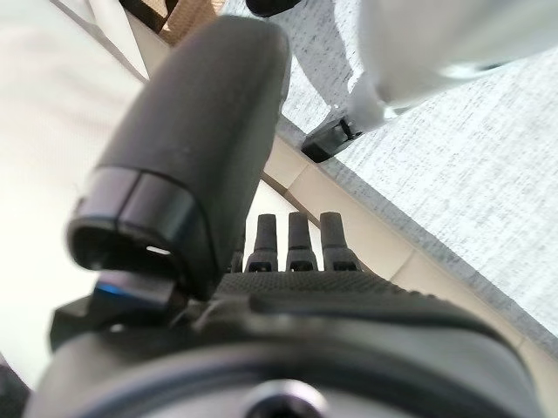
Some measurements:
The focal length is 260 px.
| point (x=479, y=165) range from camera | 60.7 cm |
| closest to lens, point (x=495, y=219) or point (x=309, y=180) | point (x=309, y=180) |
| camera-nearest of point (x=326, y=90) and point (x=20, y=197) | point (x=20, y=197) |
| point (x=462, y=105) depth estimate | 58.5 cm |
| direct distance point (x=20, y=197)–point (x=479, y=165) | 85.7 cm |
